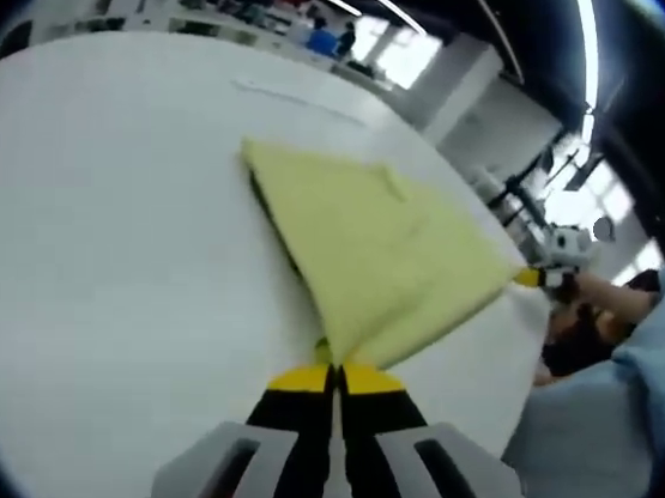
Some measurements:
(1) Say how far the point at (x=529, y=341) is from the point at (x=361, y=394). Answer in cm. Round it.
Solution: The vector from the point at (x=529, y=341) to the point at (x=361, y=394) has a length of 37cm.
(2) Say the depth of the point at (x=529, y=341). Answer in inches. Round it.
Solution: In camera coordinates, the point at (x=529, y=341) has a depth of 11in.
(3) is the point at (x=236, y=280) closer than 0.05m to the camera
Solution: no
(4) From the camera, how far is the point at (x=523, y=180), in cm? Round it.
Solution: The range from the camera to the point at (x=523, y=180) is 85cm.
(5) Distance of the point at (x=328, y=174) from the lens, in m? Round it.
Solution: The range from the camera to the point at (x=328, y=174) is 0.24m.
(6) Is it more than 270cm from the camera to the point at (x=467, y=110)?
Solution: yes
